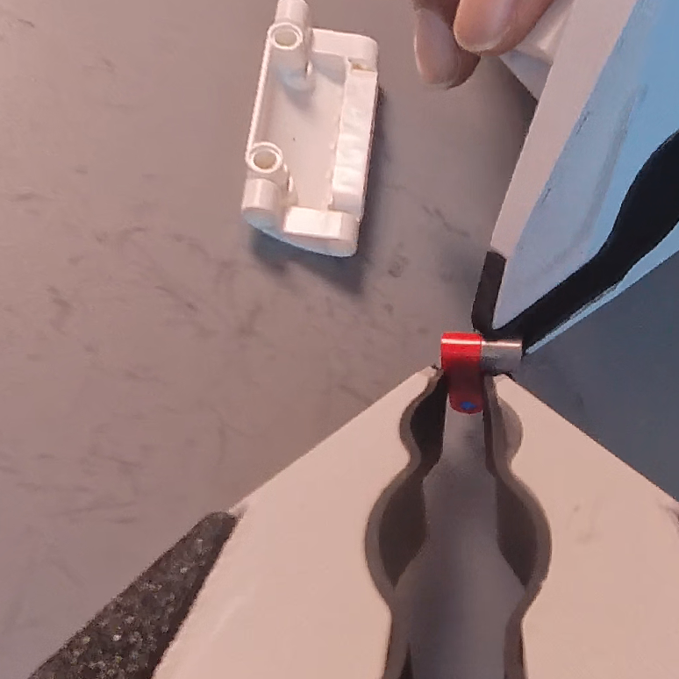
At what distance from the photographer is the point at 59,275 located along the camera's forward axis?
0.15m

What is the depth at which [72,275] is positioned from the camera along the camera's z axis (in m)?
0.15

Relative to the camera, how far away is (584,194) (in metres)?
0.12

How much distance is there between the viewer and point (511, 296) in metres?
0.14

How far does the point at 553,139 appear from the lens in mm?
121

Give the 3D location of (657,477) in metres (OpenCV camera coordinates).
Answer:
(0.090, 0.039, 0.183)

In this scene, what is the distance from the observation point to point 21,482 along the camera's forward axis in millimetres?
132

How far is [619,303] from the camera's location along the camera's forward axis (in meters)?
0.20

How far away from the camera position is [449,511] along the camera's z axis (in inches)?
6.19

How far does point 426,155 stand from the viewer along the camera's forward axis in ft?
0.63
